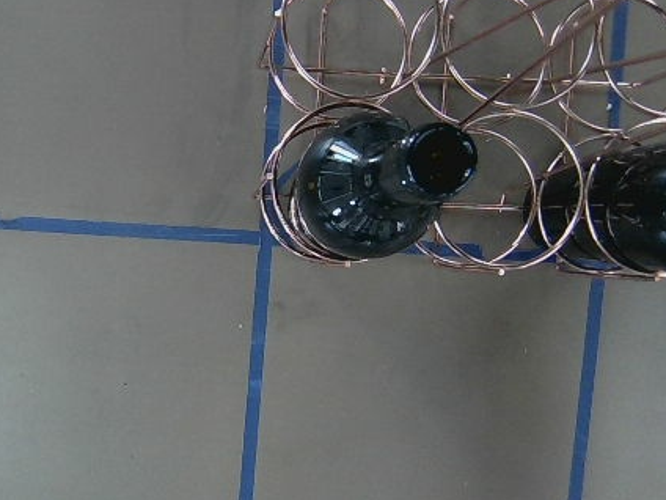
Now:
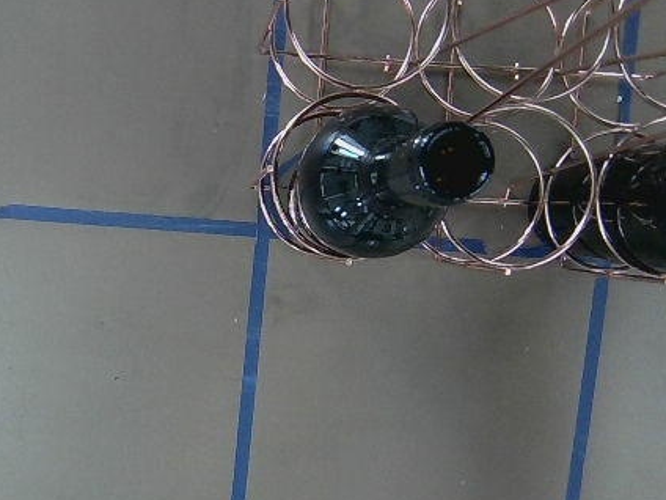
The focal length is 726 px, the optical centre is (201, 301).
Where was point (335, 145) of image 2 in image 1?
[330, 151]
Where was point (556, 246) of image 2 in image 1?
[549, 246]
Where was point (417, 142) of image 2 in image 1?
[404, 142]
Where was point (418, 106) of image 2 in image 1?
[411, 114]
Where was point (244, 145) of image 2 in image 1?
[246, 156]
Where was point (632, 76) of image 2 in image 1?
[618, 84]
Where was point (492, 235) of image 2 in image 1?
[488, 239]
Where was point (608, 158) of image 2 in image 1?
[595, 160]
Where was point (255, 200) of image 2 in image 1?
[257, 209]
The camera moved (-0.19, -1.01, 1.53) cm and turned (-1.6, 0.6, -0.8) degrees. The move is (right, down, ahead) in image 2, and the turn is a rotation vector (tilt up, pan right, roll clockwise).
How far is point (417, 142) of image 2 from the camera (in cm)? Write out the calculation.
Same point in image 1: (404, 142)
Lens distortion: small
Corrected for the turn = (404, 142) rotated by (1.6, -0.6, 0.8) degrees = (399, 124)
Disparity in x = 399 - 417 = -18 px
Pixels from centre = 399 - 201 = 198 px
Depth = (focal length * move right - pixels from centre * move ahead) / disparity = (726 * (-0.19) - 198 * 1.53) / (-18) = (-137.94 - 302.94) / (-18) = -440.88 / (-18) = 24.5 cm
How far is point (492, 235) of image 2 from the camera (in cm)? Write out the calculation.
Same point in image 1: (488, 239)
Lens distortion: small
Corrected for the turn = (488, 239) rotated by (1.6, -0.6, 0.8) degrees = (481, 223)
Disparity in y = 223 - 235 = -12 px
Pixels from centre = 223 - 301 = -78 px
Depth = (focal length * move down - pixels from centre * move ahead) / disparity = (726 * (-1.01) - (-78) * 1.53) / (-12) = (-733.26 - (-119.34)) / (-12) = -613.92 / (-12) = 51.2 cm
